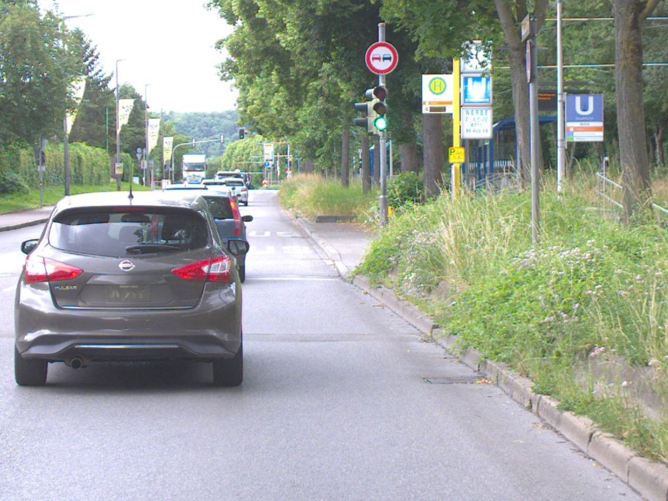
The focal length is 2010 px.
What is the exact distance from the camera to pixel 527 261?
1872cm

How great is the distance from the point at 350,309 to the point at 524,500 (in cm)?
1575

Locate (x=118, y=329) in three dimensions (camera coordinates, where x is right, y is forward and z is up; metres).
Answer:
(-1.56, 14.56, -0.57)

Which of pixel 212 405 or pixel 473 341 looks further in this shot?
pixel 473 341

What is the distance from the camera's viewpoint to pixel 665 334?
506 inches

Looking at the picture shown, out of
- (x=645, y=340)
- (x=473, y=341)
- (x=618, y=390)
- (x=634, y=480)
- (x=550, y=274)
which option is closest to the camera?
(x=634, y=480)

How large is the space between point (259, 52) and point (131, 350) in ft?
158

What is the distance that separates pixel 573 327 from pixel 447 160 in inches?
1573

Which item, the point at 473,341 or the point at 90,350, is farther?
the point at 473,341

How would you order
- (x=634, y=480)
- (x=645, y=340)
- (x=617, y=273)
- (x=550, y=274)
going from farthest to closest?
(x=550, y=274) → (x=617, y=273) → (x=645, y=340) → (x=634, y=480)

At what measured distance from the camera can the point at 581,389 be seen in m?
13.3

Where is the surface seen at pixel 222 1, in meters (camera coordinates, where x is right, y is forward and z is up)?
(-3.73, 67.24, 8.27)

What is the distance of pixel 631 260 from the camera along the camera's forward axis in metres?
15.9

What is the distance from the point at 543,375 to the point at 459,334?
4789 mm

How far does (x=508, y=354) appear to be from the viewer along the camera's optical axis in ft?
54.7

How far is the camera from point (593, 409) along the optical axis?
12.7 metres

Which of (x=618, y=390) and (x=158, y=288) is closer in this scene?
(x=618, y=390)

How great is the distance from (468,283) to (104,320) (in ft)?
29.4

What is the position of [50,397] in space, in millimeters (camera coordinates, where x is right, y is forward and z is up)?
(-2116, 15002, -1091)

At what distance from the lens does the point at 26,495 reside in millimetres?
10318

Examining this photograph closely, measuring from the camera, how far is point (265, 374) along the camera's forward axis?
1691 cm

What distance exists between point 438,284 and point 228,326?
10.8 metres

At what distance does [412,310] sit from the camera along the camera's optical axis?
25.1m
